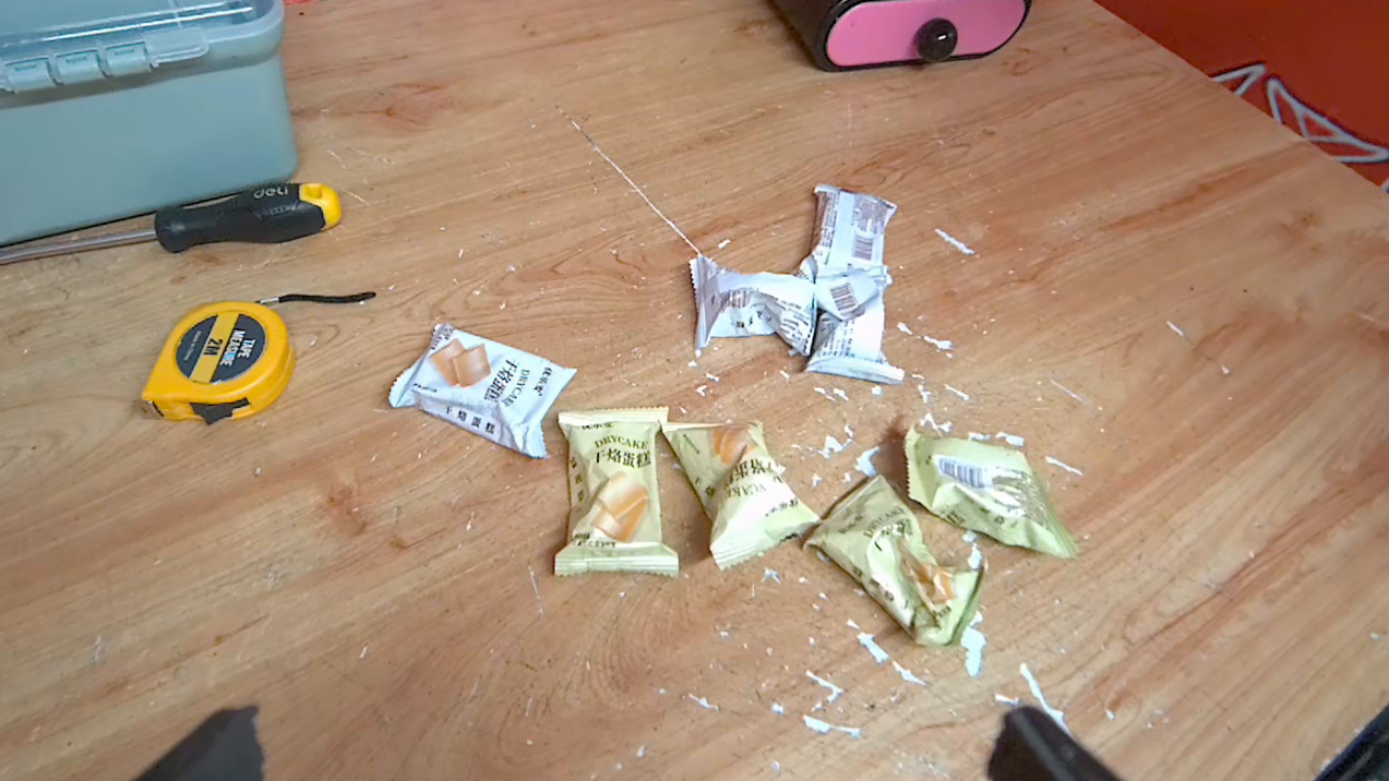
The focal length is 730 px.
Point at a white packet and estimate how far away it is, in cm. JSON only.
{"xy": [486, 385], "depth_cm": 36.6}
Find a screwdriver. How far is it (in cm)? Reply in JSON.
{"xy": [282, 213], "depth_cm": 41.9}
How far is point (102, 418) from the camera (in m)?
0.354
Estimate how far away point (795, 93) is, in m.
0.567
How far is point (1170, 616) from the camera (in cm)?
33.9
